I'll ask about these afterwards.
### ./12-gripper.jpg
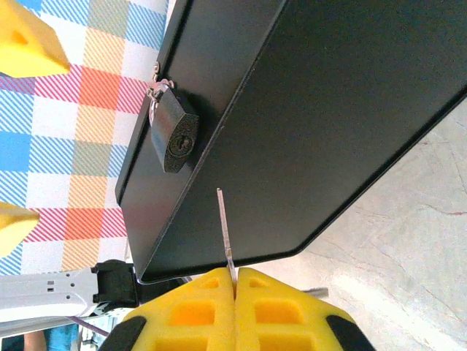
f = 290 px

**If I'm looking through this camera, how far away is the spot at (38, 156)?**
Roughly 660 millimeters from the viewpoint.

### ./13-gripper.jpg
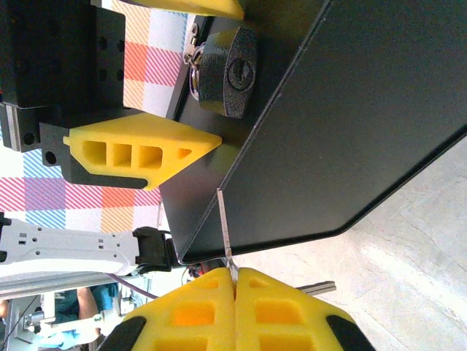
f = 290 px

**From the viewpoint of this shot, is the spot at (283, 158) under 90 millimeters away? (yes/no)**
No

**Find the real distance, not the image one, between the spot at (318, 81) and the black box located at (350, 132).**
It comes to 44 millimeters.

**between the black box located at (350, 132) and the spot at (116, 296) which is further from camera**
The spot at (116, 296) lies farther out.

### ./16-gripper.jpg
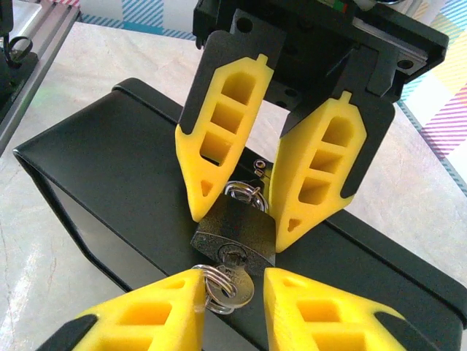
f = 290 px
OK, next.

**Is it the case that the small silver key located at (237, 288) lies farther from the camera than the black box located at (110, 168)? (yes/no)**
No

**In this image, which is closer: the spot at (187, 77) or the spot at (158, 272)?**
The spot at (158, 272) sits closer.

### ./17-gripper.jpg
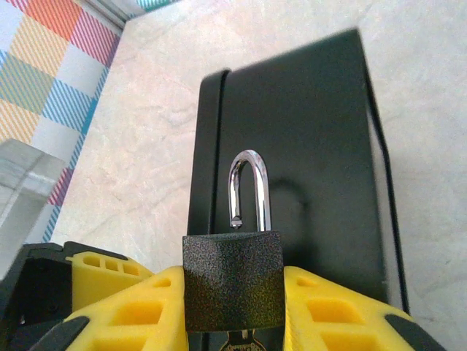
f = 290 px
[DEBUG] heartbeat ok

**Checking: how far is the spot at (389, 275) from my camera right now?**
It's roughly 101 millimeters from the lens.

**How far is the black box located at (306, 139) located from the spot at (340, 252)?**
Somewhere around 48 millimeters.

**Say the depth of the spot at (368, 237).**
Its depth is about 99 millimeters.

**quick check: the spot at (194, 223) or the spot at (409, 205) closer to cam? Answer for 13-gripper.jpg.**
The spot at (194, 223) is in front.

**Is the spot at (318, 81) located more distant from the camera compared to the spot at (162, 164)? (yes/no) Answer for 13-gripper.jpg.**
No

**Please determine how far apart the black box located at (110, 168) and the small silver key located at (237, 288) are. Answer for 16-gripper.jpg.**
I'd say 92 millimeters.

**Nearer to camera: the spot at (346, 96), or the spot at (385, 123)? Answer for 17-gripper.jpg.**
The spot at (346, 96) is the nearer one.

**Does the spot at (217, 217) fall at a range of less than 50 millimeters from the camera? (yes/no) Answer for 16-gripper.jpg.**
No

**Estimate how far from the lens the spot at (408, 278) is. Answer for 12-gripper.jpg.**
The camera is 215 millimeters from the spot at (408, 278).

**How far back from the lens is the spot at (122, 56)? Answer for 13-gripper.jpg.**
About 167 millimeters.

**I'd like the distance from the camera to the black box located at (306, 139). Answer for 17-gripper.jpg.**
Its depth is about 122 millimeters.

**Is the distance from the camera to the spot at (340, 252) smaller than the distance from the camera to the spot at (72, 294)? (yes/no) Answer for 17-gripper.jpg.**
Yes

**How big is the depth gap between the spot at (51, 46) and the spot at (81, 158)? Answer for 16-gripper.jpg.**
Roughly 353 millimeters farther from the camera.

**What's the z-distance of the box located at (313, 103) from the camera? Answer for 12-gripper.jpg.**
133 millimeters from the camera.

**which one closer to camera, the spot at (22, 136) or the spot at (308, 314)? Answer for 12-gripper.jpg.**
Going with the spot at (308, 314).

